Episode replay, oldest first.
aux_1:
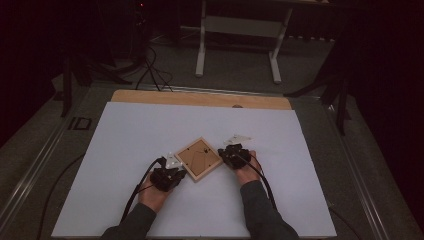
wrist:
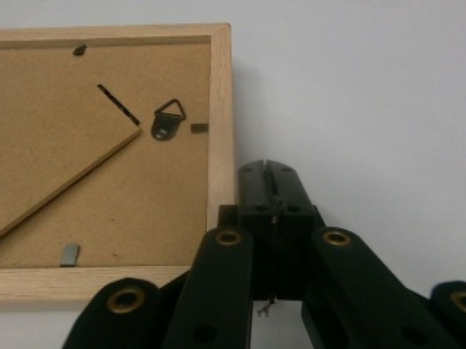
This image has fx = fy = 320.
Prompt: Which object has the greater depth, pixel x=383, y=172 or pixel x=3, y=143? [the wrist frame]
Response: pixel x=383, y=172

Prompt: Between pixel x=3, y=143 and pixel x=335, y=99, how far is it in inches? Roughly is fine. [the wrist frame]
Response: 6

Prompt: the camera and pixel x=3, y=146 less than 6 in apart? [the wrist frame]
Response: yep

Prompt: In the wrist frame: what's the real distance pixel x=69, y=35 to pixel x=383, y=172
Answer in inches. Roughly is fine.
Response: 6

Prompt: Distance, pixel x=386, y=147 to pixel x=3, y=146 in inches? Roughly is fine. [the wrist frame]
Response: 6

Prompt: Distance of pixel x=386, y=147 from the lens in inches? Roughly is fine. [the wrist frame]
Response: 6

